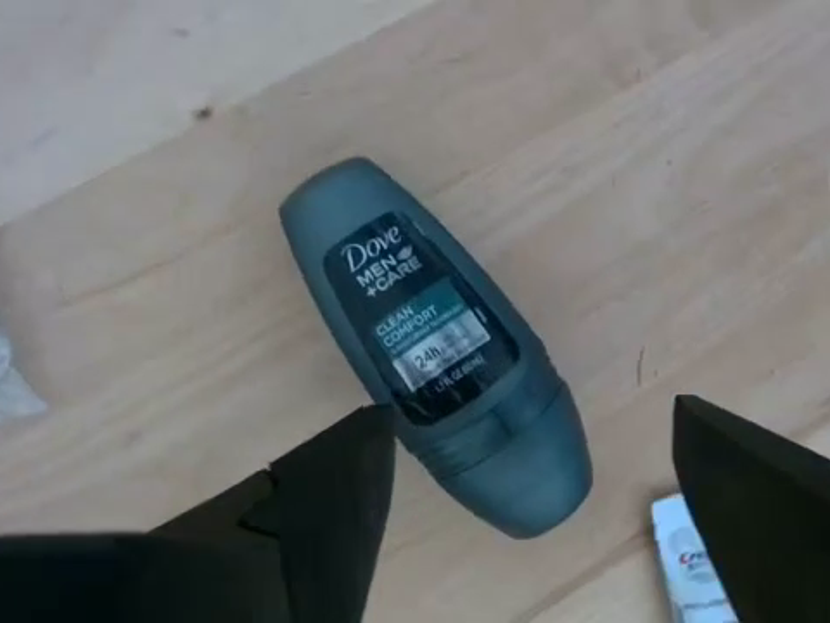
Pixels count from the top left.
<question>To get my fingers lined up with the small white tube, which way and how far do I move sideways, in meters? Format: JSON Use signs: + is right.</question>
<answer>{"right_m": 0.067}</answer>
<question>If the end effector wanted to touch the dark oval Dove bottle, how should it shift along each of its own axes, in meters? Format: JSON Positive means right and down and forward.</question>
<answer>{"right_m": -0.018, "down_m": -0.001, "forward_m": 0.028}</answer>
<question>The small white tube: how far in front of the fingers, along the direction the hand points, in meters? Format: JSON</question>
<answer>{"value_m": 0.054}</answer>
